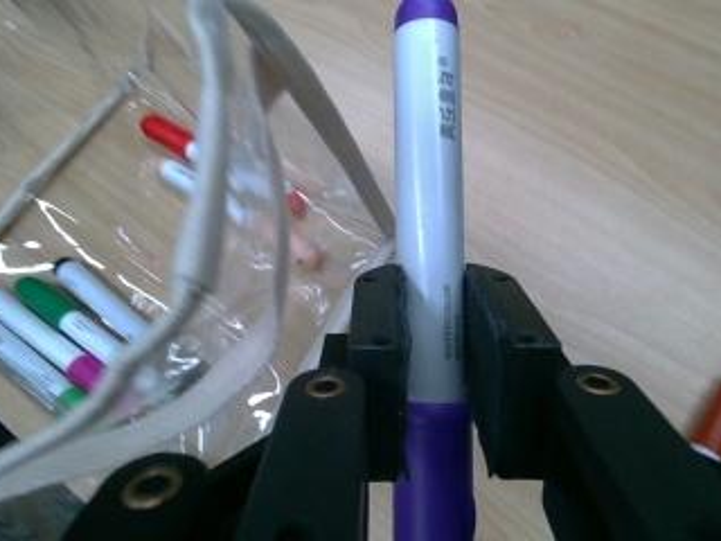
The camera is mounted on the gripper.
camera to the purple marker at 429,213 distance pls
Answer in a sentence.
It's 10.7 cm away.
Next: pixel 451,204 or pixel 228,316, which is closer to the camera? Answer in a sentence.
Pixel 451,204 sits closer.
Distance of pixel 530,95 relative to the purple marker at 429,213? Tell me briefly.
Just about 26.1 cm.
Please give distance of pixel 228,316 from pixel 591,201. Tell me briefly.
Straight line: 23.2 cm.
